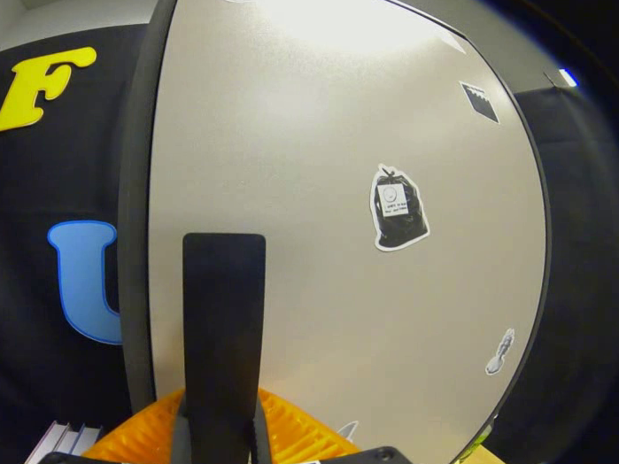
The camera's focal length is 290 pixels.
[request] From the camera, how far is the spot at column 384, row 89?
[reply] 176 mm.
[request] the camera and the black cloth wall at column 2, row 292 more than 200 mm apart?
[reply] Yes.
[request] How far is the spot at column 186, row 68 from where the picture was taken?
[reply] 143 mm.
[request] Is the spot at column 297, row 305 nearer than 90 mm to the camera or not?
[reply] No.
[request] Is the spot at column 151, row 137 at a shallower depth than the spot at column 445, row 204?
[reply] Yes.
[request] In terms of distance from the camera, by what margin does the spot at column 48, row 212 exceed the spot at column 225, row 327?
[reply] 332 mm.
